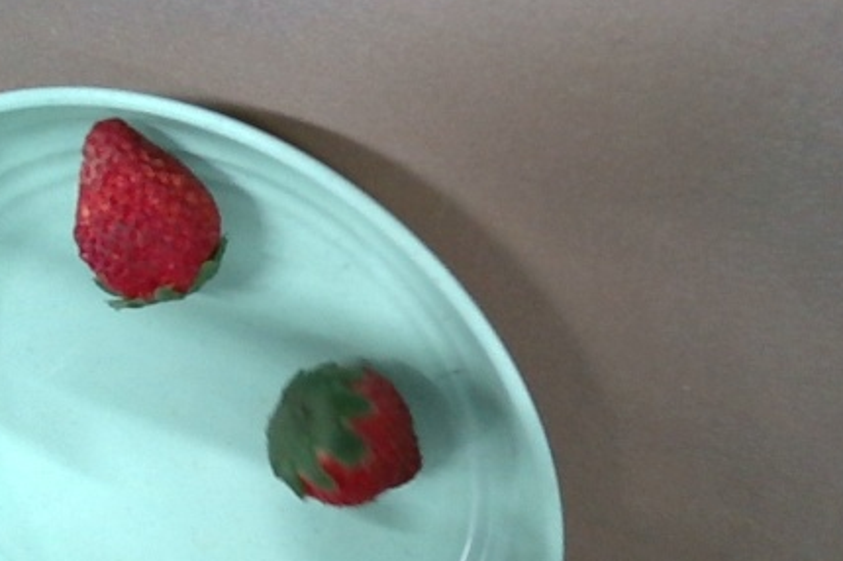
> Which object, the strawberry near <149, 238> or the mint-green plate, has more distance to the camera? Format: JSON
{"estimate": "mint-green plate"}
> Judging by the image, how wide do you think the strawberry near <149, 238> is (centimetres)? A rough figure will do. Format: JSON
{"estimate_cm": 3}
